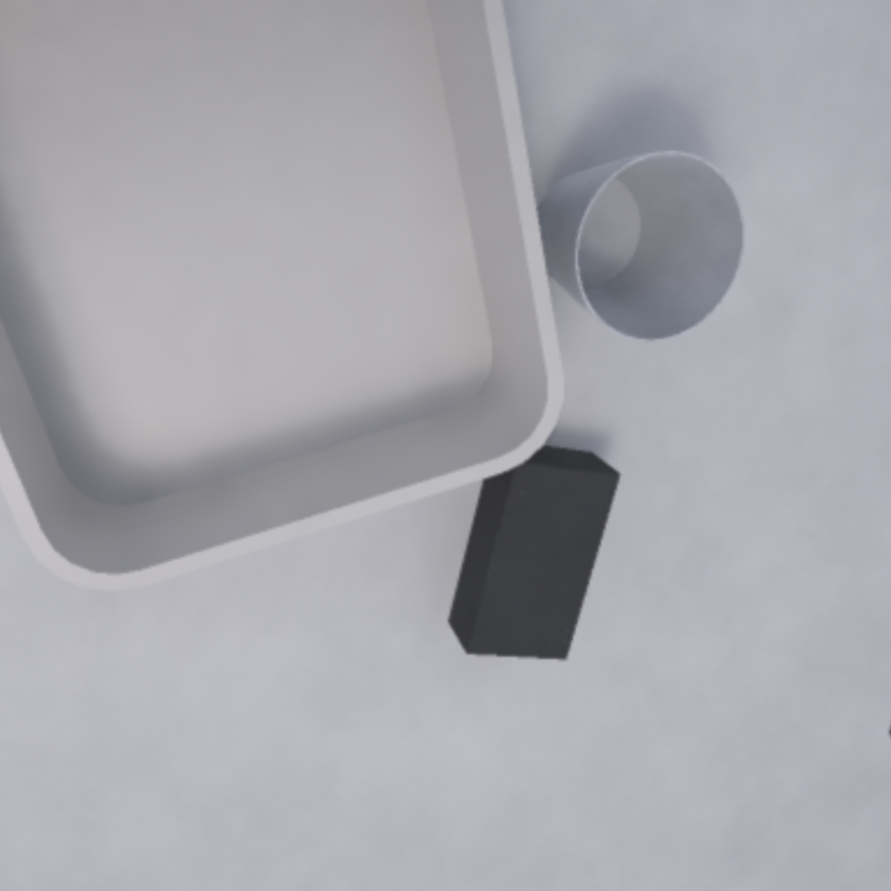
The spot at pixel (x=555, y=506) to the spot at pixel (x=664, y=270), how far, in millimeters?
Approx. 121 mm
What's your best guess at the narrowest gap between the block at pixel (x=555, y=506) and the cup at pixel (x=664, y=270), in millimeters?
Approx. 75 mm
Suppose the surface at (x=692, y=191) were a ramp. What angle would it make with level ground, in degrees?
Approx. 82 deg
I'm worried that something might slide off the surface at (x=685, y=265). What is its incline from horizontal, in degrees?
Approx. 81 deg
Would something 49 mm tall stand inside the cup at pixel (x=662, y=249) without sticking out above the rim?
Yep
